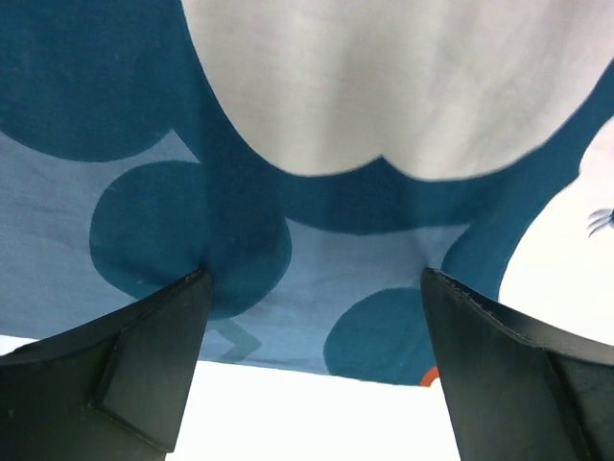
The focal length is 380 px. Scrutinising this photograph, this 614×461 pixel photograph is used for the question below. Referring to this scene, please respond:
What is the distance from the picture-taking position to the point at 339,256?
5.62 inches

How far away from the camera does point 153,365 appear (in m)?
0.098

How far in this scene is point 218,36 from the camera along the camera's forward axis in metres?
0.099

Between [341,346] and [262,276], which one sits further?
[341,346]

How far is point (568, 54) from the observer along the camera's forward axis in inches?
4.26

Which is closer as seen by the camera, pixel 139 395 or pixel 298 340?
pixel 139 395

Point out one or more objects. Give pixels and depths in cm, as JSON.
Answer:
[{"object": "placemat", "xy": [145, 126], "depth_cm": 11.1}]

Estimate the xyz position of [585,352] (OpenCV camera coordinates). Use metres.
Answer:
(0.050, 0.022, 0.067)

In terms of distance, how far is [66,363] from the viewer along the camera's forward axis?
0.065 meters

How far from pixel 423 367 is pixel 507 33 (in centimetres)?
14.7

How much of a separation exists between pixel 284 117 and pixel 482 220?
8.3 centimetres

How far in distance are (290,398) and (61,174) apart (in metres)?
0.147

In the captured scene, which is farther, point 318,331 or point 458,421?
point 318,331

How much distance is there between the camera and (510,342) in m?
0.080

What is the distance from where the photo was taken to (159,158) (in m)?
0.117

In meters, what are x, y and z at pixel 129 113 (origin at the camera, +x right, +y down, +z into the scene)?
(-0.053, -0.034, 0.109)

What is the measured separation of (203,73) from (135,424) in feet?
0.302

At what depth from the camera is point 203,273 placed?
0.141 metres
